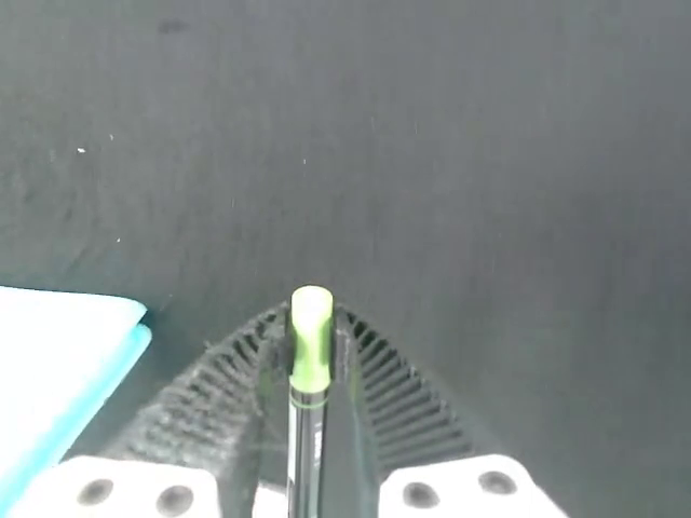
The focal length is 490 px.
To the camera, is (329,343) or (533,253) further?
(533,253)

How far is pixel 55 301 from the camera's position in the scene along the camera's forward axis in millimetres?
290

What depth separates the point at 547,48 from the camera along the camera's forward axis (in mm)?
285

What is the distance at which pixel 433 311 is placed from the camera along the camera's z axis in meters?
0.29

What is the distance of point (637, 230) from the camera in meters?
0.28

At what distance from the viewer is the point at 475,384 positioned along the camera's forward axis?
0.28 meters

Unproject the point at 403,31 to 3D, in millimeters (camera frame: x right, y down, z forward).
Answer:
(38, -131, 290)

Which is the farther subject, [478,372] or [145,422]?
[478,372]

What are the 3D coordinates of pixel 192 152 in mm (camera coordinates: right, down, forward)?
(-87, -61, 294)

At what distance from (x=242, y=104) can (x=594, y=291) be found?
233 millimetres

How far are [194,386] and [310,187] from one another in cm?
20.5

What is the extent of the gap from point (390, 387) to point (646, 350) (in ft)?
0.81

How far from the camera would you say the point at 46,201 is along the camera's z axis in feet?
0.98

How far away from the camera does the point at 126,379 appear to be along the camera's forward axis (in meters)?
0.29

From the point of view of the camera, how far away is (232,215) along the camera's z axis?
0.959ft

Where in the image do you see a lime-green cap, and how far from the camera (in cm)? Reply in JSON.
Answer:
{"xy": [311, 317], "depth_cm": 12.4}

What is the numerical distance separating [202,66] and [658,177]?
274 millimetres

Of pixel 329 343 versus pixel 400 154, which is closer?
pixel 329 343
